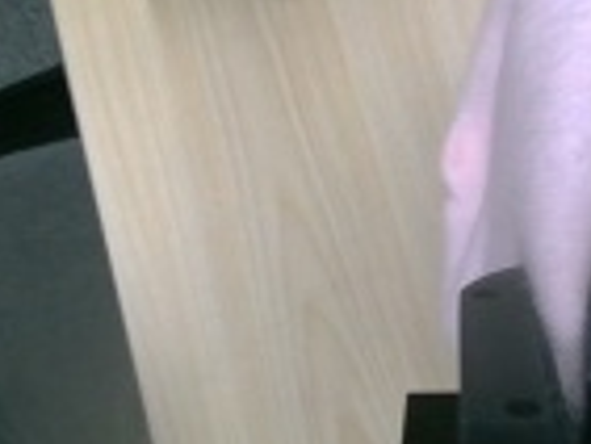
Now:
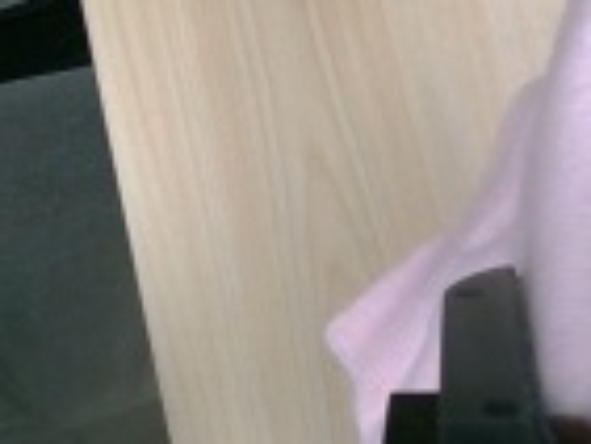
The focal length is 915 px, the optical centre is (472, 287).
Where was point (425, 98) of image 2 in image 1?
[388, 143]
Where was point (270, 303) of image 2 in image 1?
[251, 345]
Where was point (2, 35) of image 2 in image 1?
[1, 112]
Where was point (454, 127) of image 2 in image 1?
[417, 169]
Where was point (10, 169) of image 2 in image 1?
[9, 236]
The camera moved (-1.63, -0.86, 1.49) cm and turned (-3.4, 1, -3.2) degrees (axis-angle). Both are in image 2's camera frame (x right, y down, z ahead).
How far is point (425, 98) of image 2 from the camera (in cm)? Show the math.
Match in image 1: (388, 143)
Lens distortion: small
Without the rotation = (388, 143) rotated by (3.4, -1, 3.2) degrees = (381, 82)
Shift in x = 381 - 425 = -44 px
Pixels from centre = 381 - 472 = -91 px
Depth = (focal length × move right - pixels from centre × move ahead) / shift = (915 × (-1.63) - (-91) × 1.49) / (-44) = (-1491.45 - (-135.59)) / (-44) = -1355.86 / (-44) = 30.8 cm
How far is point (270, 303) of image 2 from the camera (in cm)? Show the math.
Match in image 1: (251, 345)
Lens distortion: small
Without the rotation = (251, 345) rotated by (3.4, -1, 3.2) degrees = (233, 278)
Shift in x = 233 - 270 = -37 px
Pixels from centre = 233 - 472 = -239 px
Depth = (focal length × move right - pixels from centre × move ahead) / shift = (915 × (-1.63) - (-239) × 1.49) / (-37) = (-1491.45 - (-356.11)) / (-37) = -1135.34 / (-37) = 30.7 cm
